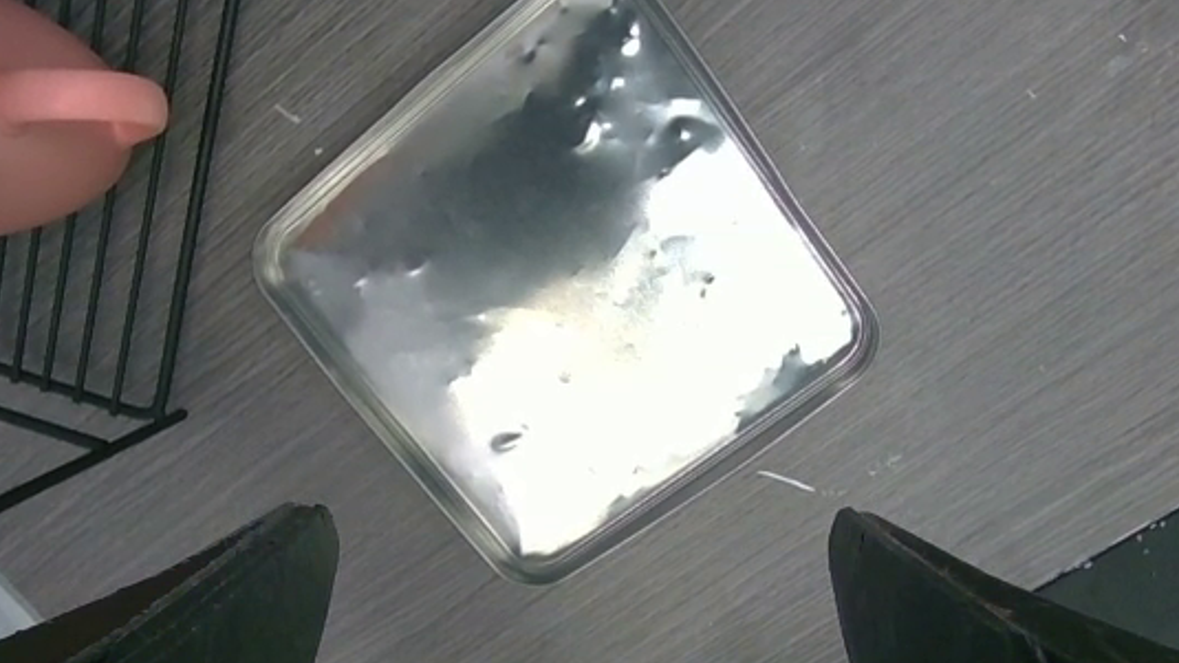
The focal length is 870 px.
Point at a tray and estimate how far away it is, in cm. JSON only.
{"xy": [560, 278], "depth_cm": 33.7}
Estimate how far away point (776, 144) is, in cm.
31.9
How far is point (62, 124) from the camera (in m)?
0.26
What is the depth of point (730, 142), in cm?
31.9
